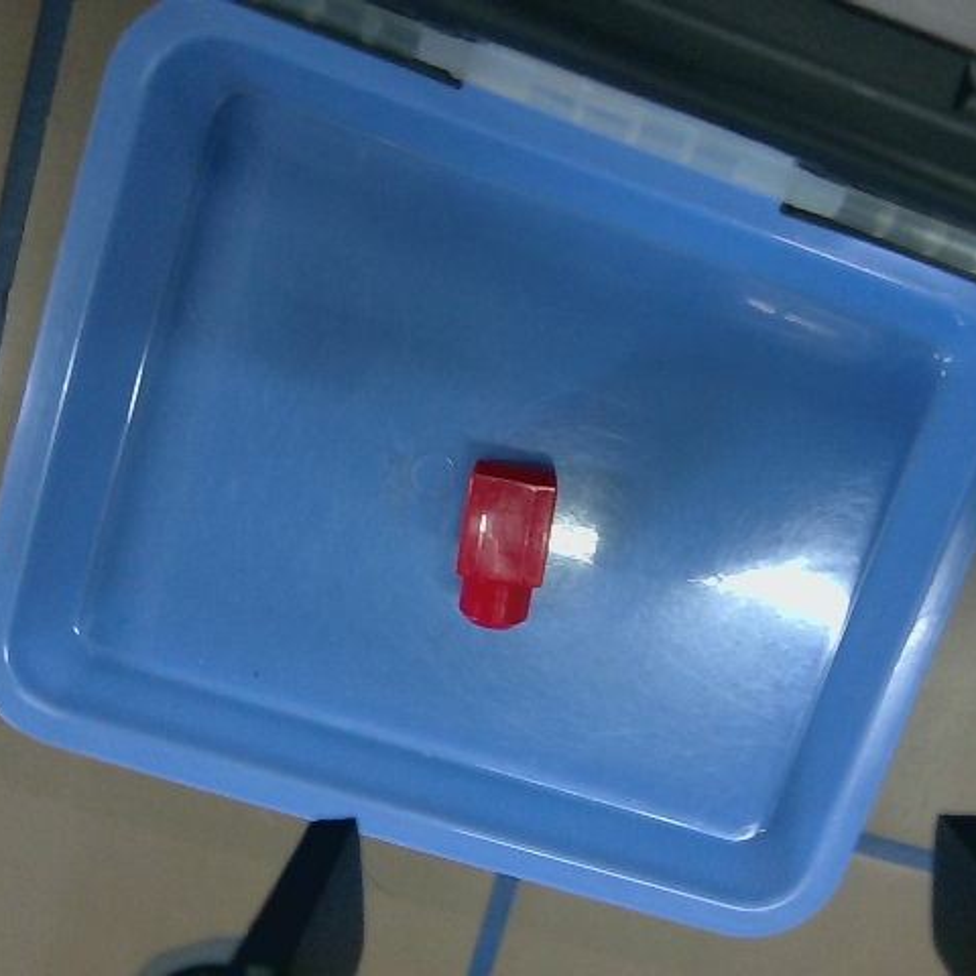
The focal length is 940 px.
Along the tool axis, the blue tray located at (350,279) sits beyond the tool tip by 195 millimeters.
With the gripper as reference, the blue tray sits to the left.
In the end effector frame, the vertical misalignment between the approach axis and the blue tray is 115 millimeters up.
